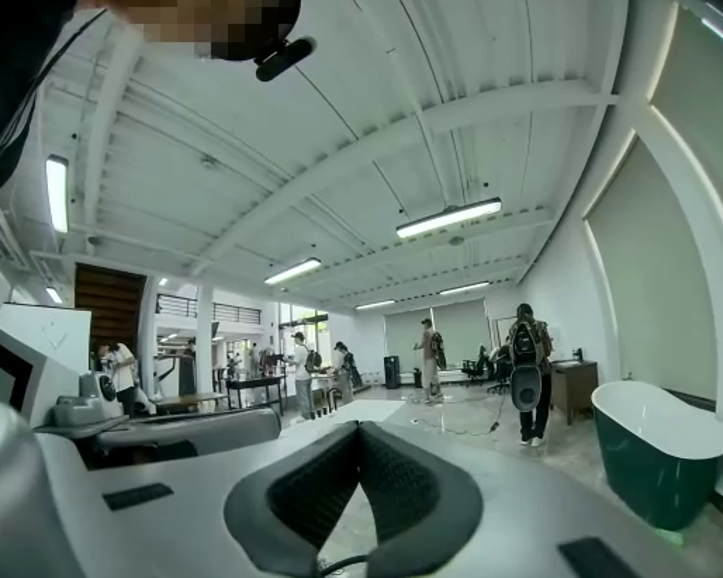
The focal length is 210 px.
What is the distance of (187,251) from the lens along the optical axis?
281.8 centimetres

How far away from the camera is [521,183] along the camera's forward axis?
208.6 centimetres

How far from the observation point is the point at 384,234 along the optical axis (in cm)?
312.2

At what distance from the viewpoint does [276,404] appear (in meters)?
4.036

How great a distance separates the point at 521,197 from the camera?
7.613 ft

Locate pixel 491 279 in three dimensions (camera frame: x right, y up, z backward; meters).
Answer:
(3.097, 0.296, -4.674)

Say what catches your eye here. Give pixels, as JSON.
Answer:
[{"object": "green bathtub", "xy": [664, 459]}, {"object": "backpack", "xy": [526, 353]}]

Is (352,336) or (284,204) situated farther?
(352,336)

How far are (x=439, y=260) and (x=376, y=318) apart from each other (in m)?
2.327

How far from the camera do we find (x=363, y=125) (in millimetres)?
1533

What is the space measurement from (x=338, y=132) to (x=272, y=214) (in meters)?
1.057

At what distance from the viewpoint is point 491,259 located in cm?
419.6

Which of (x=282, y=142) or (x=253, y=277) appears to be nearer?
(x=282, y=142)

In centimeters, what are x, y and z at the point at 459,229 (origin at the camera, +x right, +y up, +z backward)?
(144.1, 90.0, -300.6)

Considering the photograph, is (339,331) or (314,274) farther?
(339,331)

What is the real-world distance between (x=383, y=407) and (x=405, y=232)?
2103 mm

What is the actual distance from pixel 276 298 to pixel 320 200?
2936 millimetres

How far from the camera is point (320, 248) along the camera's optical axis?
11.009 ft
